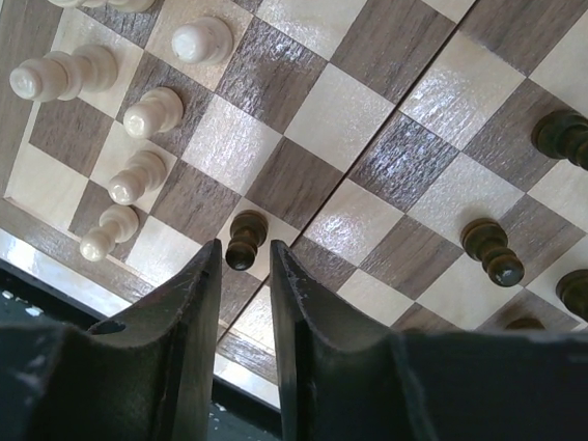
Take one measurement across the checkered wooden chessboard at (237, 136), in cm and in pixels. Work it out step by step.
Real size ≈ 20.0 cm
Edges: (16, 136), (529, 136)
Size in pixels = 529 − 16 = 513 px
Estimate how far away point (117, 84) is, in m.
0.16
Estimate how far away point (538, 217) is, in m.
0.15
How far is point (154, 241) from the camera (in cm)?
18.2
